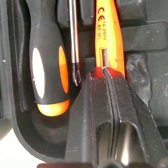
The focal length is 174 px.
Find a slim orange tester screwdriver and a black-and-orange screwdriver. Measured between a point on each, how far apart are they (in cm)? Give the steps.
Slim orange tester screwdriver: pixel (108, 29), depth ≈ 10.2 cm
Black-and-orange screwdriver: pixel (46, 74), depth ≈ 10.7 cm
Difference in the image plane ≈ 4.6 cm
Depth difference = 10.7 − 10.2 = 0.5 cm
Distance = √(difference in the image plane² + depth difference²) = √(4.6² + 0.5²) = 4.6 cm
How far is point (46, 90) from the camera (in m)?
0.108
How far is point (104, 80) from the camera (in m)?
0.080
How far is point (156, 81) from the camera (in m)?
0.117
